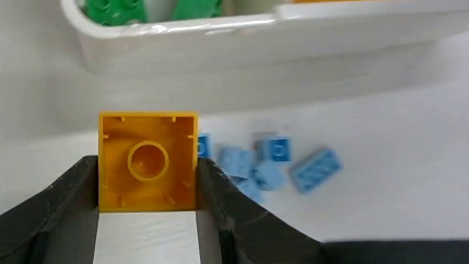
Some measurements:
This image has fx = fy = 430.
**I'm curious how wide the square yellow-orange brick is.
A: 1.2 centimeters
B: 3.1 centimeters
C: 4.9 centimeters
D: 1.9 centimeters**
B

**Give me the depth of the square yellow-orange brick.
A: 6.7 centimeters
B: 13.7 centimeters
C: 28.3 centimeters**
B

